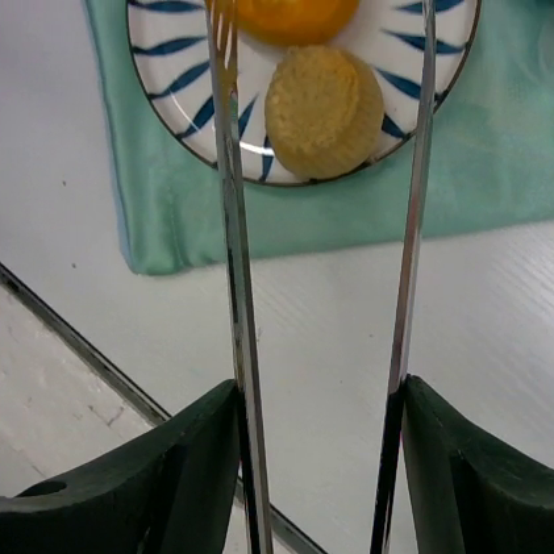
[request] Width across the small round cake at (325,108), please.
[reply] Somewhere near 0.061 meters.
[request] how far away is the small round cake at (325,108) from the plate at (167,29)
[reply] About 0.123 meters apart.
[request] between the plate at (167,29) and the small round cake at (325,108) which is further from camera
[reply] The plate is farther.
